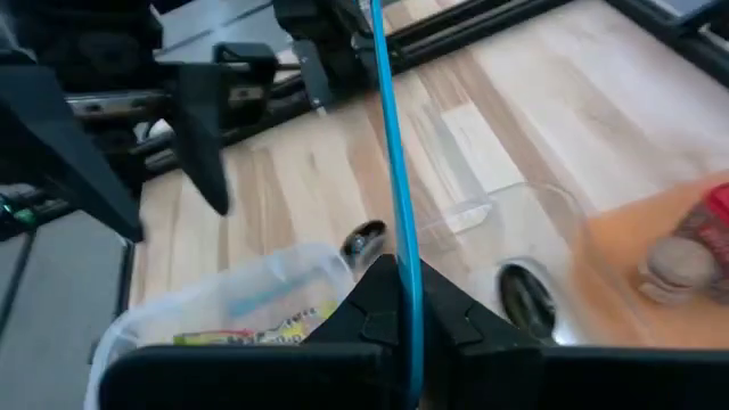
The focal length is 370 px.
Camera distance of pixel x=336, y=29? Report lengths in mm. 474 mm
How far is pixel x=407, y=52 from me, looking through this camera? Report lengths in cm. 54.7 cm
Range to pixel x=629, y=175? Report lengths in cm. 36.8 cm
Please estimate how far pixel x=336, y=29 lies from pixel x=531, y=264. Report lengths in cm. 36.6 cm
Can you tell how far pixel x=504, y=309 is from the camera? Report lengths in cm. 32.2 cm
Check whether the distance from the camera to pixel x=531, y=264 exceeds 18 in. No
